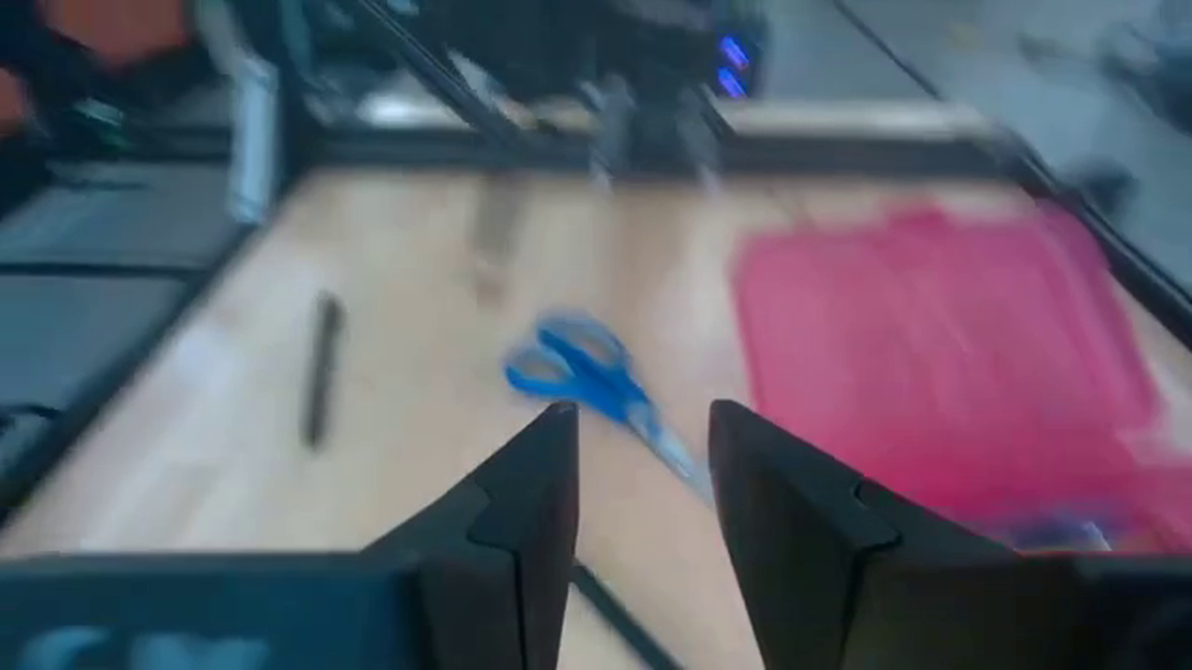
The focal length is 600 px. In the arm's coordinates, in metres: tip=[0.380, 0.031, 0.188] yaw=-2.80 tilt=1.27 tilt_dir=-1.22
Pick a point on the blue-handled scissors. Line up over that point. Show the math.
Blue-handled scissors: at (587, 378)
Going straight down, the gripper lands: below the picture
Gap right in the picture ≈ -0.019 m
Gap up in the picture ≈ 0.203 m
Picture right, in the arm's axes = (cos(yaw), sin(yaw)) = (cos(-2.80), sin(-2.80)) = (-0.942, -0.335)
Picture up, in the arm's axes = (-sin(yaw), cos(yaw)) = (0.335, -0.942)
Move = gap right × picture right + gap up × picture up = -0.019 × (-0.942, -0.335) + 0.203 × (0.335, -0.942) = (0.086, -0.185) m
New position = tip + move = (0.380, 0.031) + (0.086, -0.185) = (0.466, -0.154) m
Length of the move = √(0.086² + (-0.185)²) = 0.204 m
Already lined up (within 0.02 m)? 0.204 ≥ 0.02, so no
